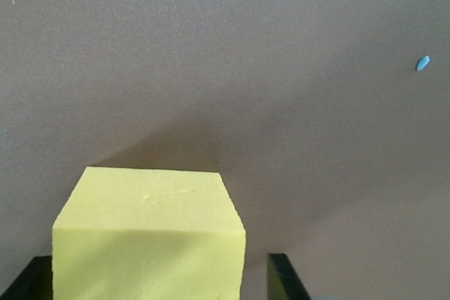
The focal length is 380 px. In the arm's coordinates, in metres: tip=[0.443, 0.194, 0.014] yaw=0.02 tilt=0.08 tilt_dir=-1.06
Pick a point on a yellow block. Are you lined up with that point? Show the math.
Yellow block: pixel (149, 271)
Going straight down, the gripper lands at: (161, 263)
Offset right in the image ≈ -0.003 m
Offset up in the image ≈ 0.018 m, ignoring height (the point only appears below the landing spot because of the viewpoint)
Image right, in the arm's axes = (cos(yaw), sin(yaw)) = (cos(0.02), sin(0.02)) = (1.000, 0.020)
Image up, in the arm's axes = (-sin(yaw), cos(yaw)) = (-0.020, 1.000)
Move = offset right · image right + offset up · image up = -0.003 · (1.000, 0.020) + 0.018 · (-0.020, 1.000) = (-0.003, 0.018) m
Target = tip + move = (0.443, 0.194) + (-0.003, 0.018) = (0.440, 0.212) m
Distance to move = √((-0.003)² + 0.018²) = 0.018 m
Lined up (within 0.02 m)? 0.018 < 0.02, so yes
